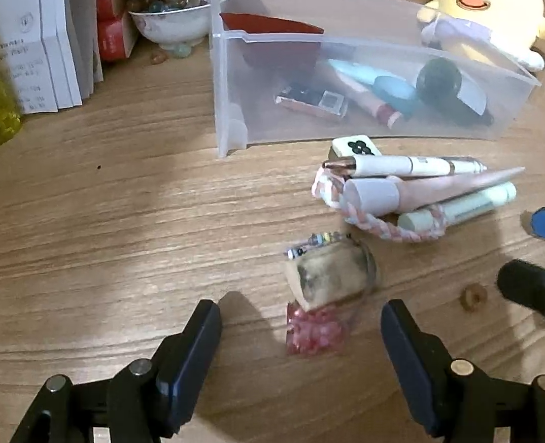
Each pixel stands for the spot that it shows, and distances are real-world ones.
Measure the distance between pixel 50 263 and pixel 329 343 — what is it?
0.147 meters

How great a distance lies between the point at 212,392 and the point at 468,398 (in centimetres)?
9.2

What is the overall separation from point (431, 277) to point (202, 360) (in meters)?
0.118

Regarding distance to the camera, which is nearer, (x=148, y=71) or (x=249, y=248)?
(x=249, y=248)

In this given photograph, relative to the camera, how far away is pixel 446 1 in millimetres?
289

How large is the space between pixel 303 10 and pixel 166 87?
149 mm

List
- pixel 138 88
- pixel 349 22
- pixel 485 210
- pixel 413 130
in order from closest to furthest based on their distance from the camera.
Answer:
pixel 485 210 → pixel 413 130 → pixel 138 88 → pixel 349 22

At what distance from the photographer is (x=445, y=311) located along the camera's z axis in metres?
0.132

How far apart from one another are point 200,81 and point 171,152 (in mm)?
94

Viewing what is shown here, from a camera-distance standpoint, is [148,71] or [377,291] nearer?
[377,291]

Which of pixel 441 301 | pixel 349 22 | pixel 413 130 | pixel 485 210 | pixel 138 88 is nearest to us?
pixel 441 301

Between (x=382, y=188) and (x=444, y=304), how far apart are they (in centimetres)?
6.7

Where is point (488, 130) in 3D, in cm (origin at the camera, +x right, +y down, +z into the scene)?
(18.7, -8.2, 21.7)

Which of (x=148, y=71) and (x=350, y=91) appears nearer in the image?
(x=350, y=91)

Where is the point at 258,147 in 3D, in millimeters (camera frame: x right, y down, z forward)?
(-10, -46, 193)

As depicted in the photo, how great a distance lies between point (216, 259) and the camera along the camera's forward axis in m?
0.145

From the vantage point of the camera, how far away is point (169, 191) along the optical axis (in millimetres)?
169

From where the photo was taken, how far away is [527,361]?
112 mm

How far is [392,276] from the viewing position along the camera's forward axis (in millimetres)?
144

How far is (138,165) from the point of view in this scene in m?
0.180

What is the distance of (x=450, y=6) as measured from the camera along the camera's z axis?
0.280 m

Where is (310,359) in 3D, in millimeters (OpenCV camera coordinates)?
(15, 57, 119)

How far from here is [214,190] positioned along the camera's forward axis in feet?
0.560
